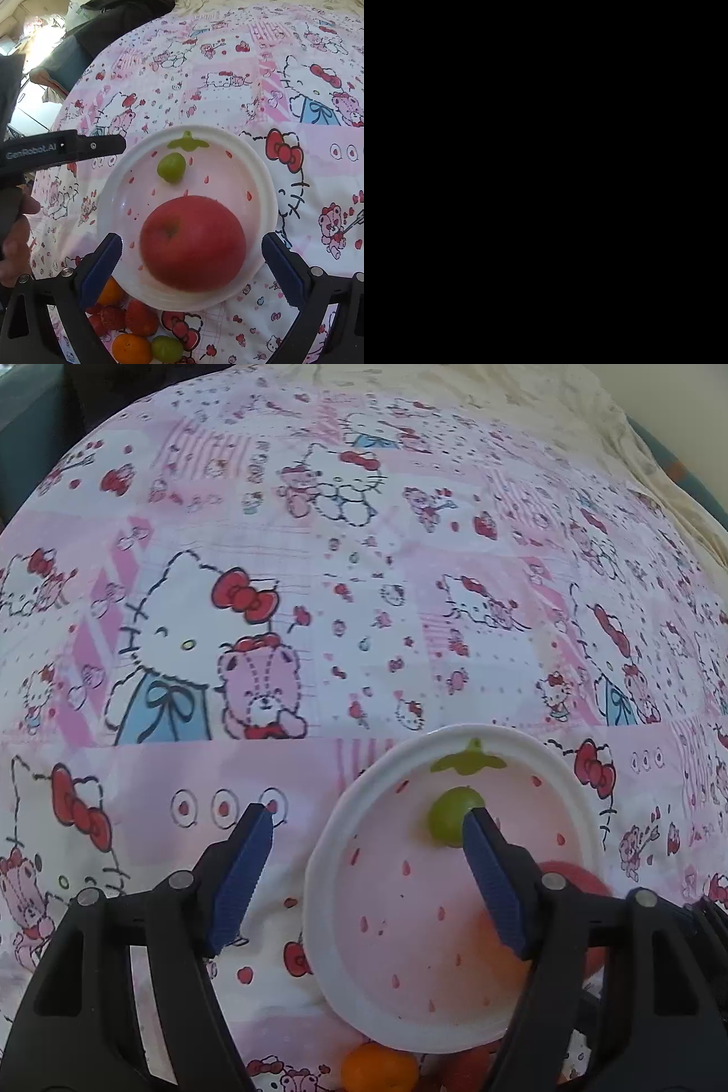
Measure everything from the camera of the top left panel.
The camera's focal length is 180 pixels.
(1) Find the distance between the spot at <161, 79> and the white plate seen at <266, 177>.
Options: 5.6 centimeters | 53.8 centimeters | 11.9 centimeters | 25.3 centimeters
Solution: 25.3 centimeters
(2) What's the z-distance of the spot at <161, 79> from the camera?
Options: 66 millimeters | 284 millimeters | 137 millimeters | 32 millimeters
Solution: 284 millimeters
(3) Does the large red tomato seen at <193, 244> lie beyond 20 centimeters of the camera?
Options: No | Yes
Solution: No
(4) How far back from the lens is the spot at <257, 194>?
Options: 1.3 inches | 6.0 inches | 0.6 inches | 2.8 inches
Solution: 6.0 inches
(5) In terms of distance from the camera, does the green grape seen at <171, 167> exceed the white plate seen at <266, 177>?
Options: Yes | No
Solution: Yes
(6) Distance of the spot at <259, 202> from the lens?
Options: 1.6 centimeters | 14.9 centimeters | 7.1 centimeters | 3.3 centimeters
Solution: 14.9 centimeters
